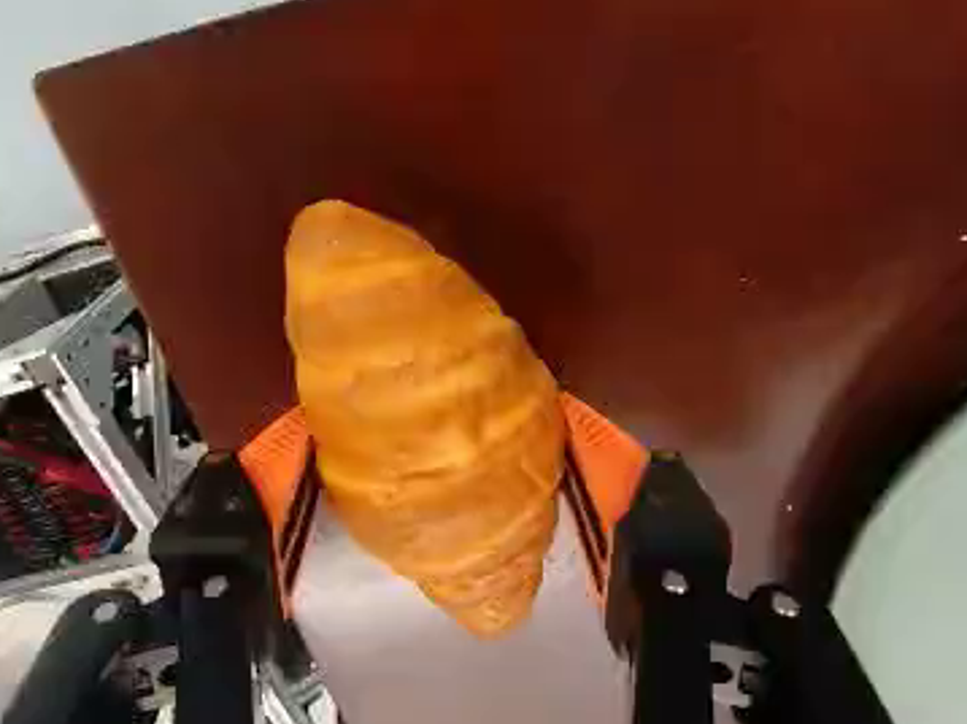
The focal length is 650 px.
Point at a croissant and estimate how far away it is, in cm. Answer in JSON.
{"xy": [433, 417], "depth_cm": 15.3}
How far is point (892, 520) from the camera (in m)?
0.20
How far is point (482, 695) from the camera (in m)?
0.26
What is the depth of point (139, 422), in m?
0.51
